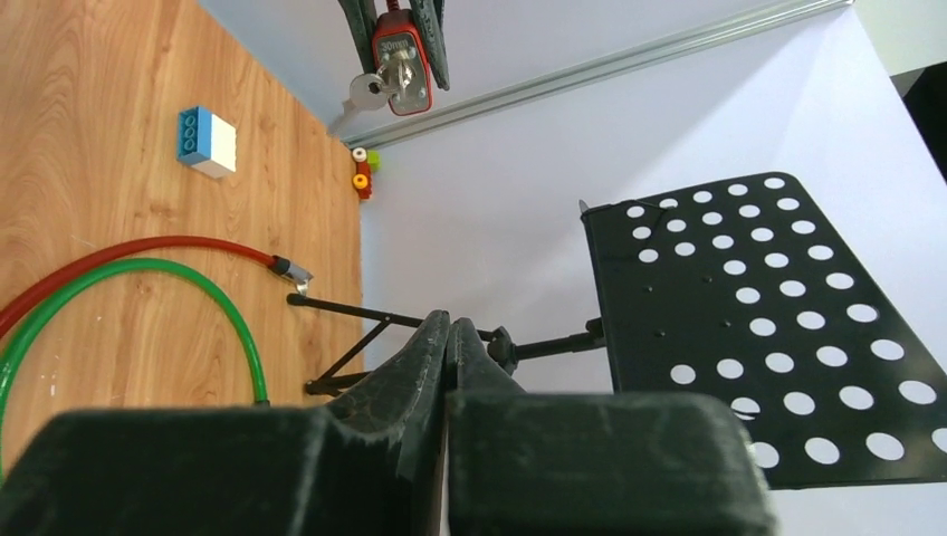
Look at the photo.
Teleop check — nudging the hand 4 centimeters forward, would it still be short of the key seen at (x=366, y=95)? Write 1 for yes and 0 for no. 1
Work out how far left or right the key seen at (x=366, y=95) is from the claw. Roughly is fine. Should be 0.03 meters left.
